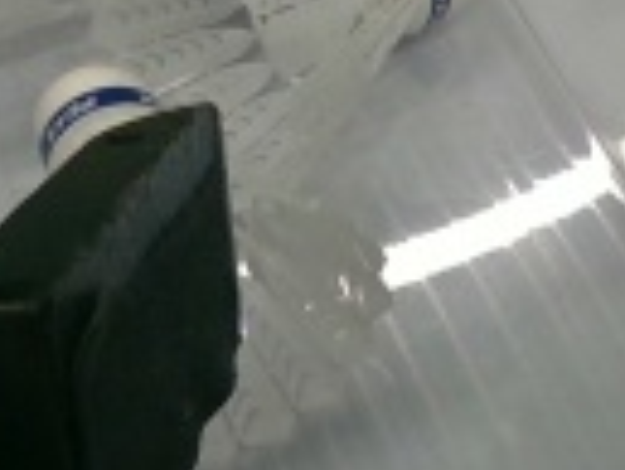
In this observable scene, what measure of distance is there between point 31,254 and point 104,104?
0.13m

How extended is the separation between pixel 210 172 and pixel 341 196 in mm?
131

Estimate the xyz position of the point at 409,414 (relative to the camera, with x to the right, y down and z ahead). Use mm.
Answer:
(20, 36, 210)

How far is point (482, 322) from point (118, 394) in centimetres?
14.4

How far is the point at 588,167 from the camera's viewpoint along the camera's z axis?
232 mm

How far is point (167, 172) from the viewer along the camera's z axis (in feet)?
0.32

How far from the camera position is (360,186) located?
23.3 cm

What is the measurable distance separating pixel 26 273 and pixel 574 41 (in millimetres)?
193

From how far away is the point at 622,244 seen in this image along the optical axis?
0.22 m

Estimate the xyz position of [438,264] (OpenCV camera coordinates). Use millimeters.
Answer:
(27, 6, 224)

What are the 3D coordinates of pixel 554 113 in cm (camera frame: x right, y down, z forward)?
(5.6, -2.8, 23.8)

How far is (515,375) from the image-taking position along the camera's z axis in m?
0.21

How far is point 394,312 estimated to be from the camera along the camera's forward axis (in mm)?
220

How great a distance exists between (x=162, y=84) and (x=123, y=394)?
0.473 feet

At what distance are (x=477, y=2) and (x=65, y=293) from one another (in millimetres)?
194

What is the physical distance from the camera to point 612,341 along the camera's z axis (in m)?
0.21

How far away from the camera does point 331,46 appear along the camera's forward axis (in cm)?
20.3

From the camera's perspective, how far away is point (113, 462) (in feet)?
0.27
